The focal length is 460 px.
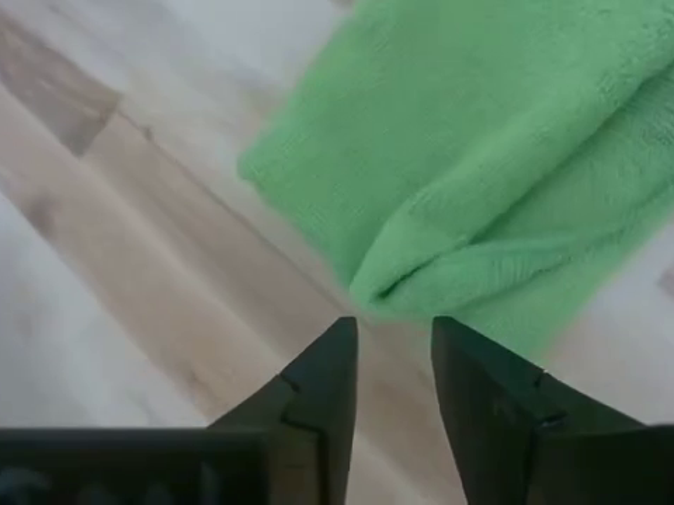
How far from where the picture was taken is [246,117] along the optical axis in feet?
0.676

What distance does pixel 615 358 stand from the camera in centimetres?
15.2

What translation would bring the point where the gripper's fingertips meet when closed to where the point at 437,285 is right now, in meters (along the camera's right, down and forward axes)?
(0.018, -0.009, 0.036)

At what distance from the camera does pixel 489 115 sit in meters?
0.153

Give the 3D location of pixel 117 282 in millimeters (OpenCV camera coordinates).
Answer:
(-105, 14, 220)

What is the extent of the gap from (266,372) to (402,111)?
118 millimetres

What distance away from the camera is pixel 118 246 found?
222mm

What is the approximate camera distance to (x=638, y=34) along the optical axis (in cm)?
13.2

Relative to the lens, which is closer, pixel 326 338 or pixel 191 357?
pixel 326 338

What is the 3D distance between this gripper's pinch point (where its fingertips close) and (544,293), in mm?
73

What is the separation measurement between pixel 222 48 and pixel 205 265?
10.1 cm

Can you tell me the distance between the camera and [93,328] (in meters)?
0.223

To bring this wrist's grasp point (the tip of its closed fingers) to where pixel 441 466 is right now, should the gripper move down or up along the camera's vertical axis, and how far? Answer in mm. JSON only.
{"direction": "down", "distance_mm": 60}

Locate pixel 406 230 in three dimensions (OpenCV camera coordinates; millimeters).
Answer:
(23, -7, 149)

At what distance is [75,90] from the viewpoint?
0.239m

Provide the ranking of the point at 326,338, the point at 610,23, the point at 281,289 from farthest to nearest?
the point at 281,289 → the point at 610,23 → the point at 326,338

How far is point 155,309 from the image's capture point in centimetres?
21.2

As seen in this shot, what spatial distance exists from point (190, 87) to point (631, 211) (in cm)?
19.1

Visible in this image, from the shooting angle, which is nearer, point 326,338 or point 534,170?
point 326,338

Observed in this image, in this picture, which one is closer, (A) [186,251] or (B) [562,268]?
(B) [562,268]

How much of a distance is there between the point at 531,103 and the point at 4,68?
0.277 metres

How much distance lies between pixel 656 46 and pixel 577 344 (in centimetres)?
9.7

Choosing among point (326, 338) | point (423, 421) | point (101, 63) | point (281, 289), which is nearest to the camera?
point (326, 338)

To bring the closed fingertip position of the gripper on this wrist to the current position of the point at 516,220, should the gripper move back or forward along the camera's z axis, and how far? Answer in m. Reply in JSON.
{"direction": "forward", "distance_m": 0.045}

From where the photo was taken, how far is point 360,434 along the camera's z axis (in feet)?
0.584

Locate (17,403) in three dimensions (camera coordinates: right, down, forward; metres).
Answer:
(-0.162, 0.076, 0.233)

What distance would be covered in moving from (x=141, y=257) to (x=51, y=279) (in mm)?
56
